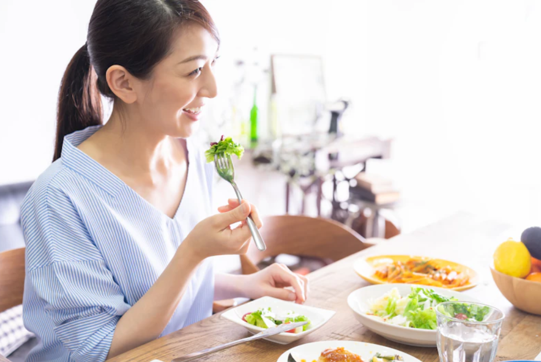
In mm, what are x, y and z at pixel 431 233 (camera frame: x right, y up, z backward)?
(569, -186, -1818)

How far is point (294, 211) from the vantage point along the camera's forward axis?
401cm

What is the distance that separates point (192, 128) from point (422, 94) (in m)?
4.23

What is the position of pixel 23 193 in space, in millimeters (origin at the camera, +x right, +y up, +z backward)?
(-967, -49, -2018)

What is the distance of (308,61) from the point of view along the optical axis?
397 cm

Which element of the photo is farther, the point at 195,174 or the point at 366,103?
the point at 366,103

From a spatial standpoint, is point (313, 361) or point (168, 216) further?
point (168, 216)

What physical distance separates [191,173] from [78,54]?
431 mm

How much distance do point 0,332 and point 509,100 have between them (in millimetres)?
4636

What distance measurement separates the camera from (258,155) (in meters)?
3.27

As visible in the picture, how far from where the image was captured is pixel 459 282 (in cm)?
126

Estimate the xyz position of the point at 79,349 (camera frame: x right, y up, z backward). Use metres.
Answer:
(-0.38, -0.33, -1.02)

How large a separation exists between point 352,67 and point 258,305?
407cm

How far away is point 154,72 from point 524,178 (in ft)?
15.5

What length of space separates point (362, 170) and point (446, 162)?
153 cm

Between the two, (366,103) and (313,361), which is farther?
(366,103)

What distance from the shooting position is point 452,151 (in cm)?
508

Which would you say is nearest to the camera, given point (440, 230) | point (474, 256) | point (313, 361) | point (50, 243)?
point (313, 361)

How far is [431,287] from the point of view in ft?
3.77

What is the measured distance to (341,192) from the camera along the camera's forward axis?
195 inches

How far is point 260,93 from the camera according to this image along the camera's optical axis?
141 inches

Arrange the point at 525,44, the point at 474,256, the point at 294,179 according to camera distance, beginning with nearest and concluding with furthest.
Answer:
the point at 474,256
the point at 294,179
the point at 525,44

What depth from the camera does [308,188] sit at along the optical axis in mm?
3500
